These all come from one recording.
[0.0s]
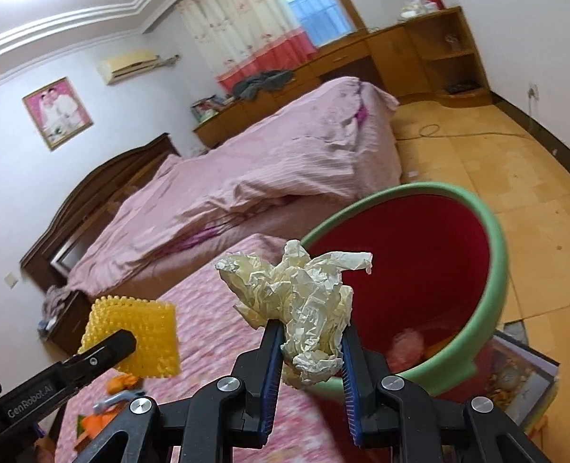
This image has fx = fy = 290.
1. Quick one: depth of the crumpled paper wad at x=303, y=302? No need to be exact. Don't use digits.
eleven centimetres
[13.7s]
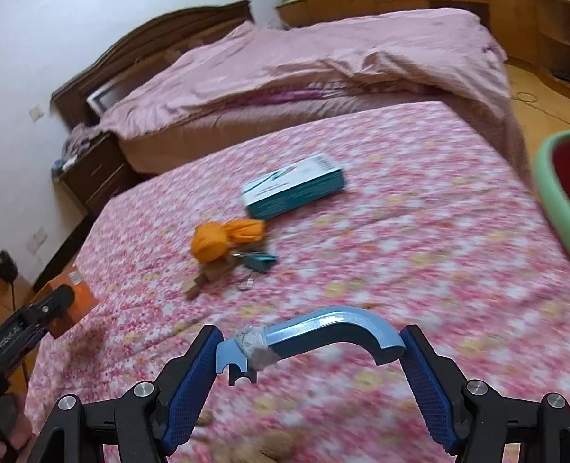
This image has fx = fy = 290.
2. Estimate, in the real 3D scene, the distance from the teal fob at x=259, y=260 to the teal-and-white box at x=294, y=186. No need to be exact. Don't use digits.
seven centimetres
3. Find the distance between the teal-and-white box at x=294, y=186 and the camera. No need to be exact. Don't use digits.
twenty-four centimetres
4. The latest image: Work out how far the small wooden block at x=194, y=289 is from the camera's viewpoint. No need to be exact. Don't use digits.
twenty-three centimetres
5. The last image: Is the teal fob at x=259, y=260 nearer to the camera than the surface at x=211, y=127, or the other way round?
the teal fob at x=259, y=260
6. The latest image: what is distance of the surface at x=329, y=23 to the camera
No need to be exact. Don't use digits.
one hundred eighty centimetres
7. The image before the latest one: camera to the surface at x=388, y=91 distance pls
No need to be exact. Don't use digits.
two hundred fifty-three centimetres
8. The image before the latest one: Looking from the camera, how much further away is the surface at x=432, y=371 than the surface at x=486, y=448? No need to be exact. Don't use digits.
twelve centimetres
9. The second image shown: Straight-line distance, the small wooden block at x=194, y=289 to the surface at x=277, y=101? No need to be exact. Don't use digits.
seventy-six centimetres
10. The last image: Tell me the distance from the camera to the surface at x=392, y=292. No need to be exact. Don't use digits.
seventeen centimetres
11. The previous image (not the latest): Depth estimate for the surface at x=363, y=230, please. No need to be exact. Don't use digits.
thirty-six centimetres
